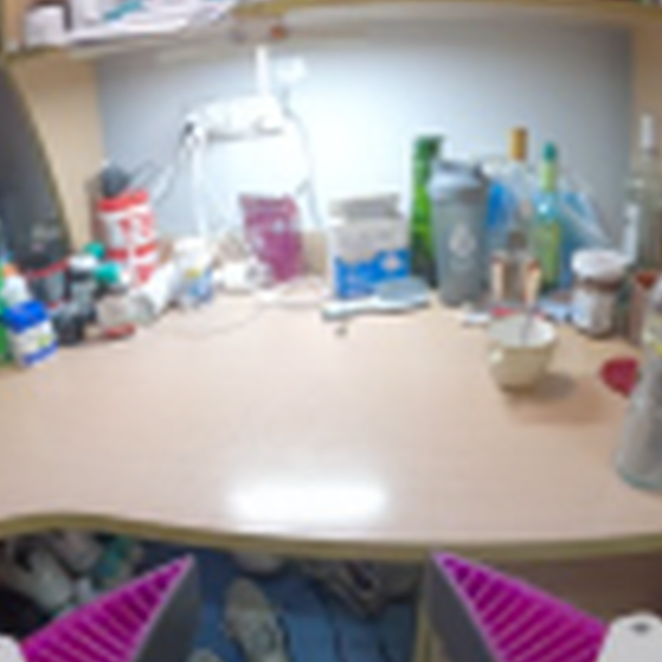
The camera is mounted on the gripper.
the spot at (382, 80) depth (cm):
98.8
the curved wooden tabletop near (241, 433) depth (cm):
59.7
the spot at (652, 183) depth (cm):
73.1
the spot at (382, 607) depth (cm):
120.7
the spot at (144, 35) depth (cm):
60.3
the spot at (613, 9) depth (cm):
57.3
